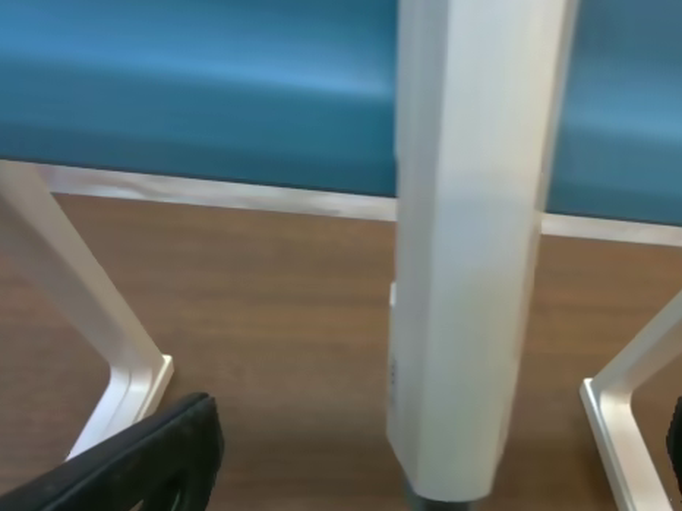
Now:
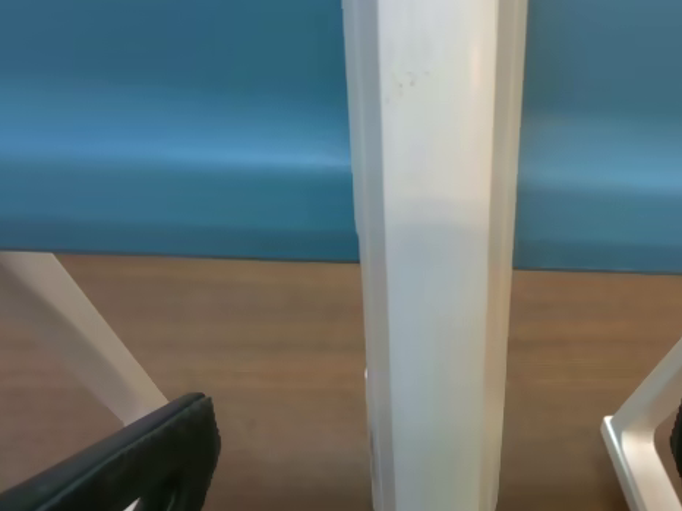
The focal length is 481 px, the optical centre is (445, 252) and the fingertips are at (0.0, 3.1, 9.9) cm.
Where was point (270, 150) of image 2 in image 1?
[302, 71]
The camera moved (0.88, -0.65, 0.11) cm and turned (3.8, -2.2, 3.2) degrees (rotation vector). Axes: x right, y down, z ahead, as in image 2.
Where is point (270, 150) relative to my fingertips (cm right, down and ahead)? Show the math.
Same point in image 1: (302, 71)
Lens distortion: small
Without the rotation = (302, 71) rotated by (-3.8, 2.2, -3.2) degrees = (316, 116)
Shift in x = 316 - 270 = 46 px
Pixels from centre = 316 - 445 = -129 px
Depth = (focal length × move right - pixels from centre × move ahead) / shift = (481 × 0.88 - (-129) × 0.11) / 46 = (423.28 - (-14.19)) / 46 = 437.47 / 46 = 9.5 cm
Right of the camera = (x - centre x) × depth / focal length = (270 - 445) × 9.5 / 481 = -3.5 cm
Down from the camera = (y - centre y) × depth / focal length = (150 - 252) × 9.5 / 481 = -2.0 cm
From the fingertips = (right, down, depth) - fingertips = (-3.5, -2.0, 9.5) - (0.0, 3.1, 9.9) = (-3.5, -5.1, -0.4) cm
Between the fingers? no
